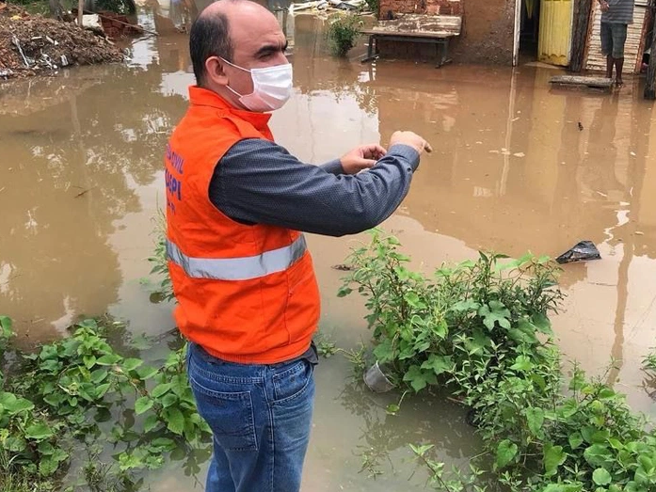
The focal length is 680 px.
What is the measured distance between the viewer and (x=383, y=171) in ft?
5.55

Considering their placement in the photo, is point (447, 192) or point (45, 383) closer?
point (45, 383)

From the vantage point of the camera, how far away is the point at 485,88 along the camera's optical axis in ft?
29.0

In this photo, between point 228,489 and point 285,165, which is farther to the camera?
point 228,489

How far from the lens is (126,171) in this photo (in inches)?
249

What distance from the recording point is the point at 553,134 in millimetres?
6851

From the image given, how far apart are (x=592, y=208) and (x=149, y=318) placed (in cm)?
332

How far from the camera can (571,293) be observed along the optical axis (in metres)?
3.98

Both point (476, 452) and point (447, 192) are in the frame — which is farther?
point (447, 192)

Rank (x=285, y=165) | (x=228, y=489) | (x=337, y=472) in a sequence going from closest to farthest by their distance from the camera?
(x=285, y=165), (x=228, y=489), (x=337, y=472)

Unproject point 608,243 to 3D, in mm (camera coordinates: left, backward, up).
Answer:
(-1914, -4545, 19)

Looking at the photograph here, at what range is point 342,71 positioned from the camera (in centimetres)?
1047

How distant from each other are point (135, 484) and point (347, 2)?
18496 millimetres

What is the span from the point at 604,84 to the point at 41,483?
25.9 feet

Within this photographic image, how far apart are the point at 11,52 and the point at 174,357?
377 inches

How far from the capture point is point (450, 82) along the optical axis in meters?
9.32

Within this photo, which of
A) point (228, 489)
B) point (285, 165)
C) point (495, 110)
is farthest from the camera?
point (495, 110)

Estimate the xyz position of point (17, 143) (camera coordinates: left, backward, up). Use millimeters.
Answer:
(3259, -7222, 1082)

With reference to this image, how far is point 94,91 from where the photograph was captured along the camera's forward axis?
9620mm

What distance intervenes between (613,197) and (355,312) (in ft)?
8.58

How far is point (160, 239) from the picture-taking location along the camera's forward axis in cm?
440

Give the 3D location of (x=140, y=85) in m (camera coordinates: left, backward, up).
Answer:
(2.75, -9.98, 2.37)

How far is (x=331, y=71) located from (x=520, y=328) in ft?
26.5
